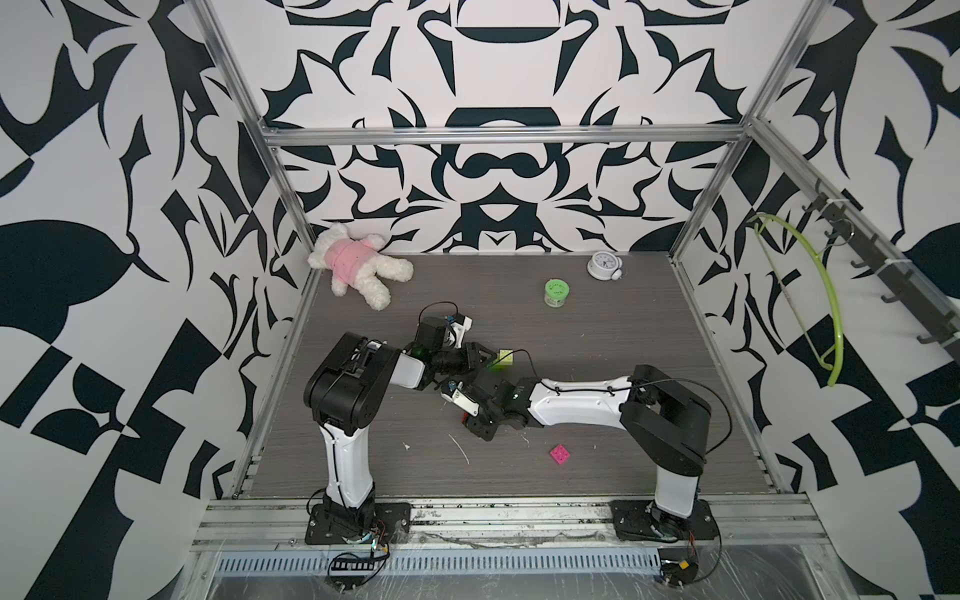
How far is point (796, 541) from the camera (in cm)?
73.6
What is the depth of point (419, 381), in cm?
74.3
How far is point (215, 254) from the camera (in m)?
0.82
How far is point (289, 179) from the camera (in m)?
1.05
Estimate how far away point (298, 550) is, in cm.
72.7
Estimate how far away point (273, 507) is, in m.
0.79
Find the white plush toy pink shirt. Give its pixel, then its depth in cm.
(351, 261), 108.0 cm
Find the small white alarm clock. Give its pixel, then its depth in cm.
(605, 265), 115.6 cm
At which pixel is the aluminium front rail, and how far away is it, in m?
(224, 525), 0.765 m
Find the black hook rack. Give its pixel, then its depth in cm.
(834, 211), 69.5 cm
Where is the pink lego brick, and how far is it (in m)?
(559, 454), 0.821 m
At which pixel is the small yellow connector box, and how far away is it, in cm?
(676, 565), 71.8 cm
